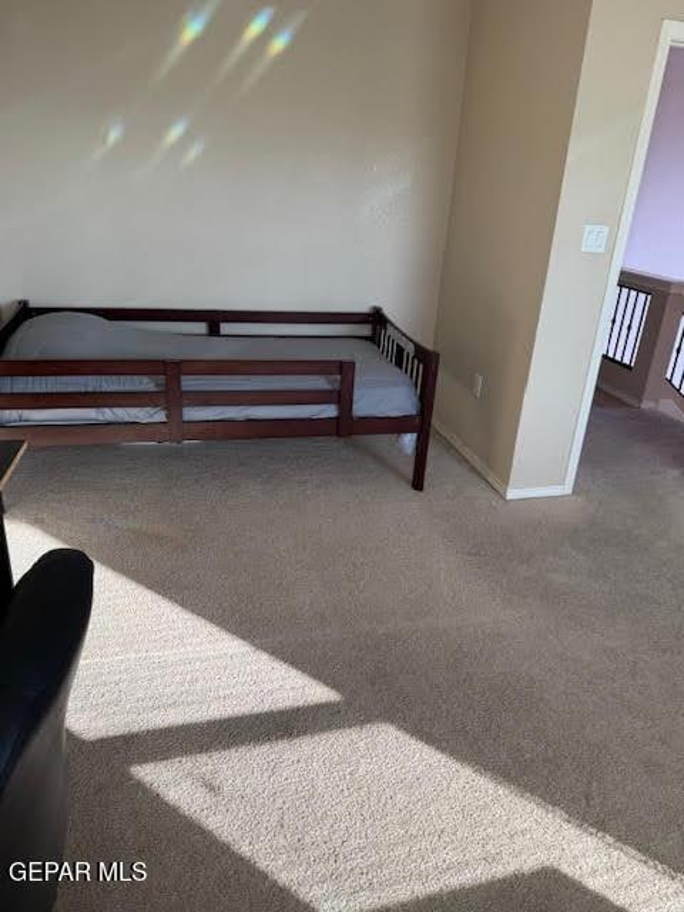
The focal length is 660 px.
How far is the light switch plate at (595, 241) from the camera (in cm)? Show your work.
Edge pixels: (595, 224), (595, 254)
Physical span ≈ 12.5 cm
Span in the image = 254 − 224 = 30 px
Distance from the camera = focal length × physical span ÷ span in the image = 660 × 12.5 ÷ 30 = 275.0 cm
